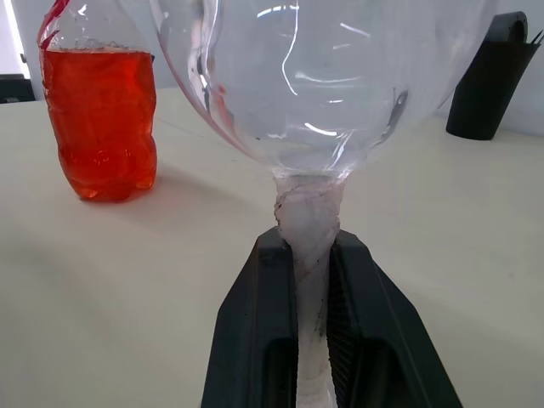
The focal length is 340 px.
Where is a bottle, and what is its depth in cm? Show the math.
Position in the image: (95, 57)
Edges: (47, 105), (154, 91)
Size in pixels = √((154 - 47)² + (105 - 91)²) = 108 px
Actual size ≈ 7.2 cm
Distance = focal length × actual size / size in pixels = 340 × 7.2 / 108 = 22.7 cm
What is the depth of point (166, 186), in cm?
27.3
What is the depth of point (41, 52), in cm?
21.2
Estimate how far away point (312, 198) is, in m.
0.077
